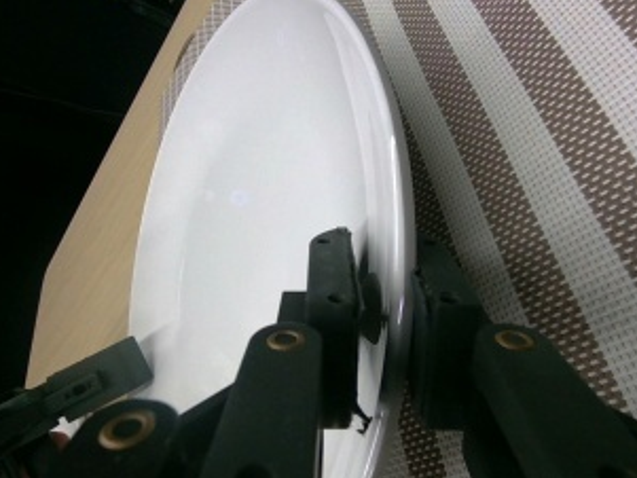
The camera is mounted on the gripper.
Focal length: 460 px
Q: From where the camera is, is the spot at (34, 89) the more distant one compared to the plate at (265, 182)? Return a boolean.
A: True
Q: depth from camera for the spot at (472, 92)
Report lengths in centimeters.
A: Roughly 12.9 cm.
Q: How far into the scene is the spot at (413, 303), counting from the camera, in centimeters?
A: The camera is 7.9 cm from the spot at (413, 303).
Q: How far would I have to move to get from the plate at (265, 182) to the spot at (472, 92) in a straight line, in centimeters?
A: About 9.3 cm, straight-line.
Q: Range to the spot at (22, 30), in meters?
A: 1.641 m.
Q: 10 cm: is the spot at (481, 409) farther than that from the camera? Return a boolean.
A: False
